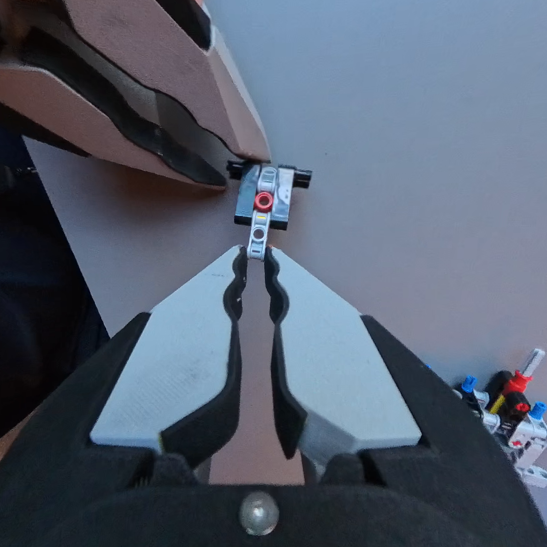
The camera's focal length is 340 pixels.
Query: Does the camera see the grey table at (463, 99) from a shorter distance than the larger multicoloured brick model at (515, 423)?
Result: yes
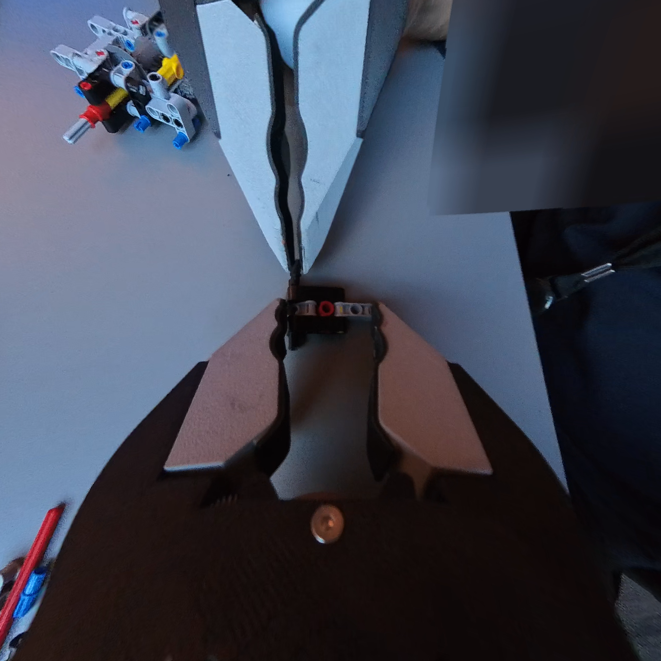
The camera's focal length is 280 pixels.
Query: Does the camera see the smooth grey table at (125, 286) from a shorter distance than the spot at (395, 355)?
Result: no
